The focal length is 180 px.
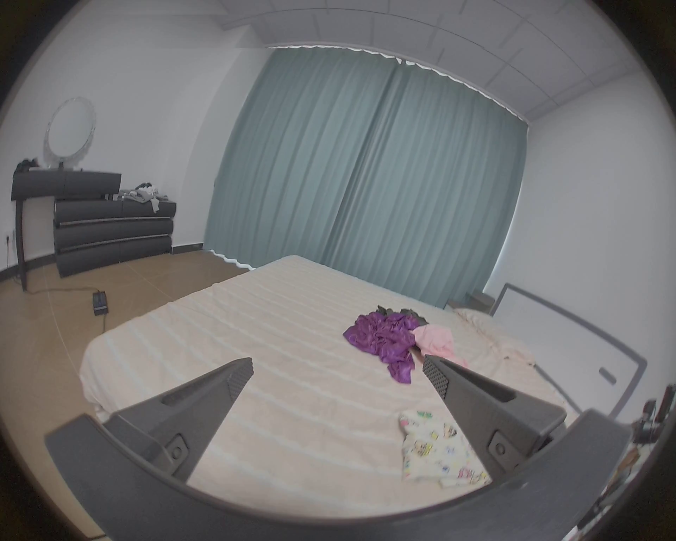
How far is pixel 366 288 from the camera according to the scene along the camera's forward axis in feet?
4.43

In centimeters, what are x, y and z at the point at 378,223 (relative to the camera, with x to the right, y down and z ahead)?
(39.7, -44.7, 167.2)

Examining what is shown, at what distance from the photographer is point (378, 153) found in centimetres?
152.0

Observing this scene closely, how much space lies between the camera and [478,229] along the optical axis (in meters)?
1.56

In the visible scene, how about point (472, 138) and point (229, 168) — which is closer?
point (472, 138)

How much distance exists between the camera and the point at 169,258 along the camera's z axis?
146.5 cm

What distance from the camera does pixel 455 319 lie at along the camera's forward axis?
4.222 ft

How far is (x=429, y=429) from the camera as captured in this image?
0.34 metres

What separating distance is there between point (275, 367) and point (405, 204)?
5.483 feet

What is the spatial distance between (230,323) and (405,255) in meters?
1.59

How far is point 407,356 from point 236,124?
8.581 ft

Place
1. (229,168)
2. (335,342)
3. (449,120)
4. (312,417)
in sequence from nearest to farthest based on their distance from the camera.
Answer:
(312,417), (335,342), (449,120), (229,168)

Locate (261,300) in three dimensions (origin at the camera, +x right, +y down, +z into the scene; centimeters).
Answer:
(-30.1, 11.9, 69.8)

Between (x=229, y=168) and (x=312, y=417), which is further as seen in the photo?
(x=229, y=168)

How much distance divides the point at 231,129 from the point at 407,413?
2.68m

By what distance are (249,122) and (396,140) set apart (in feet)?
5.26

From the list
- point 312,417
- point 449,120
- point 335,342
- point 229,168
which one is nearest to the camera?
point 312,417

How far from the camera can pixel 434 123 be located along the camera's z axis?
1.38 meters

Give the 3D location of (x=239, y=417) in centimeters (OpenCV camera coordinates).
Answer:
(-18.1, 27.4, 25.8)

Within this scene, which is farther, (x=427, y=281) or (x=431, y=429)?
(x=427, y=281)

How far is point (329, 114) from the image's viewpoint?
58.51 inches

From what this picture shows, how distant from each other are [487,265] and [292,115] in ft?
8.59

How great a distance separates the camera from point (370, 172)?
157.1 centimetres
